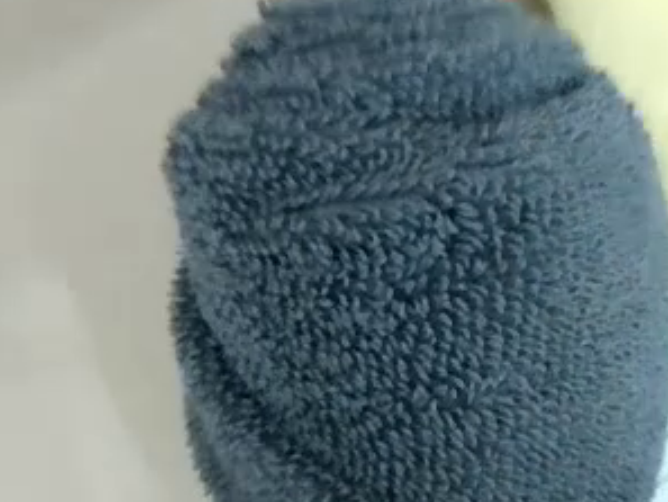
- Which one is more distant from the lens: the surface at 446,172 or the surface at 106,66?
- I think the surface at 106,66.
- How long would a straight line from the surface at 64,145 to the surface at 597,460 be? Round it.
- About 19 centimeters apart.
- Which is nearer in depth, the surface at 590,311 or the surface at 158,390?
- It's the surface at 590,311.
